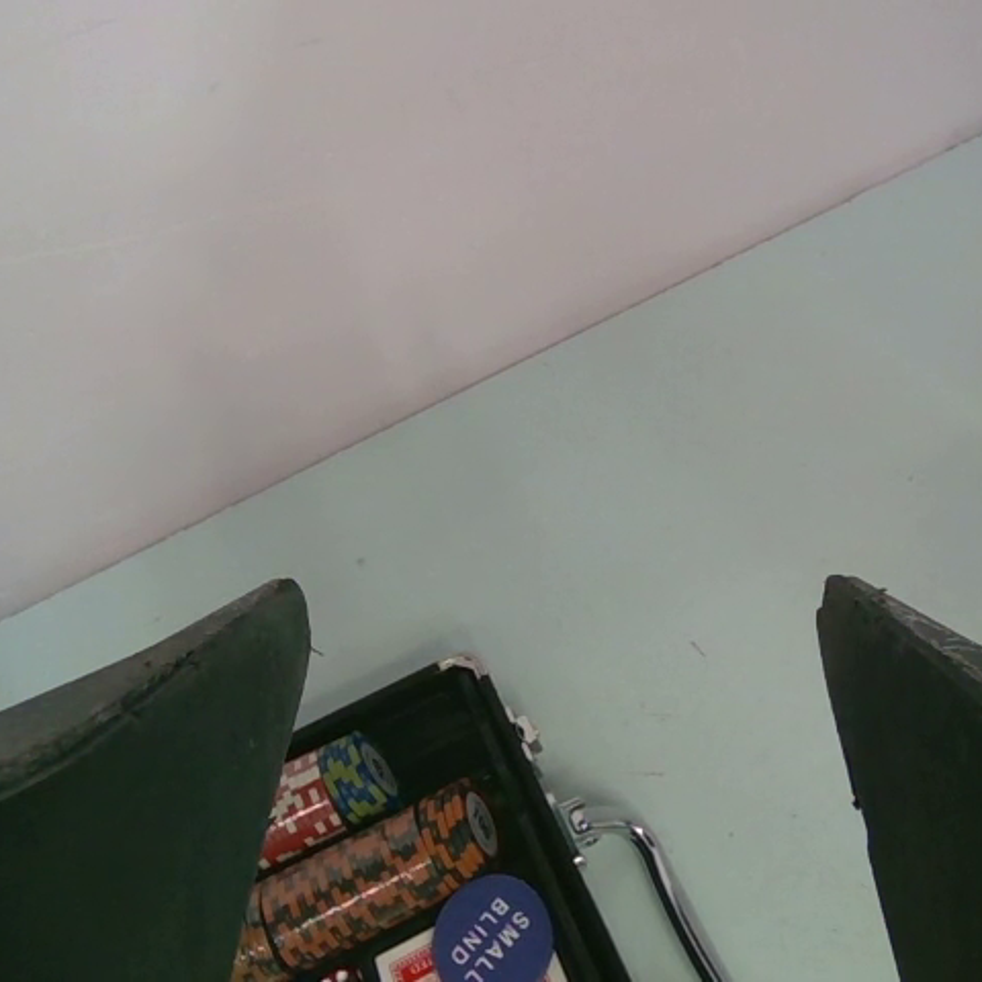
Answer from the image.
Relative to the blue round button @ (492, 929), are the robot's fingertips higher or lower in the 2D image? In the 2D image, the robot's fingertips appear higher than the blue round button @ (492, 929).
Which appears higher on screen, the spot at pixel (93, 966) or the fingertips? The fingertips are higher in the camera image.
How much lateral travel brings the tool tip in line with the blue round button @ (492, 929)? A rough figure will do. 1 inch left.
